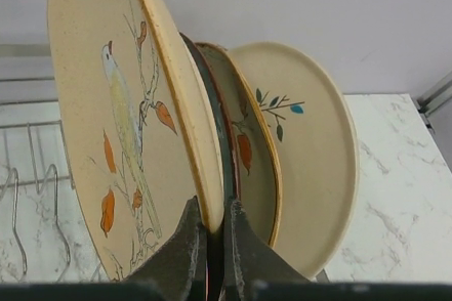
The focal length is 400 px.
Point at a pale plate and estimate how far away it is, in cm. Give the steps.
Pixel: (302, 106)
Edges: (280, 44), (330, 257)
Span in pixels = √((330 - 280)² + (257 - 44)²) = 219 px
True span ≈ 16.2 cm
Distance from the camera = focal length × true span / span in pixels = 400 × 16.2 / 219 = 29.6 cm
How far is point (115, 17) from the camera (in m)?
0.17
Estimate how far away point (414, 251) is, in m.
0.50
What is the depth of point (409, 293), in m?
0.03
